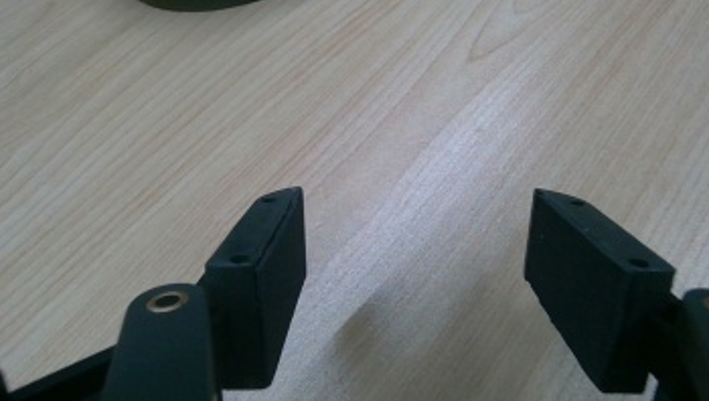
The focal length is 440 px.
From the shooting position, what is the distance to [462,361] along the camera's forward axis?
0.355ft

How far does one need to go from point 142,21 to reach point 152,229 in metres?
0.12

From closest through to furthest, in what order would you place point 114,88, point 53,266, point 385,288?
point 385,288 < point 53,266 < point 114,88

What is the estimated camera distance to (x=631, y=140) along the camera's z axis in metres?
0.13

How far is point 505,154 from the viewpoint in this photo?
0.448ft

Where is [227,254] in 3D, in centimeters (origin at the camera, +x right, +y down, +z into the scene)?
(-2.1, 0.9, 7.3)

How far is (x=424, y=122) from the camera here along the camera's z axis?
0.15 m

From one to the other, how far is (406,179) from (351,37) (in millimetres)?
75

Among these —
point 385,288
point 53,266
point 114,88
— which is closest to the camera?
point 385,288

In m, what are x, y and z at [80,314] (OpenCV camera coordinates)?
(-0.084, 0.035, 0.139)

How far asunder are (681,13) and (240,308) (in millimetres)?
179

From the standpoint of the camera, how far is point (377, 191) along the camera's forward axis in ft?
0.46

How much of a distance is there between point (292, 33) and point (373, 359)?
0.461 ft

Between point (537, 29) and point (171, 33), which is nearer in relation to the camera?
point (537, 29)

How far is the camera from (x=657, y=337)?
0.07 metres

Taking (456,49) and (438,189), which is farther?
(456,49)

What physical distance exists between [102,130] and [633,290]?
7.52 inches

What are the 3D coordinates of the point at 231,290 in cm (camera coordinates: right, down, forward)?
(-1.9, 1.4, 7.1)

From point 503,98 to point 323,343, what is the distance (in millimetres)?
99

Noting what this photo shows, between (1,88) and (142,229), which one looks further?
(1,88)

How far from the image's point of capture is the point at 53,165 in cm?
17.7

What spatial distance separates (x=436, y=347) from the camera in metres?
0.11

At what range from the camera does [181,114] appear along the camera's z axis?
0.18 metres
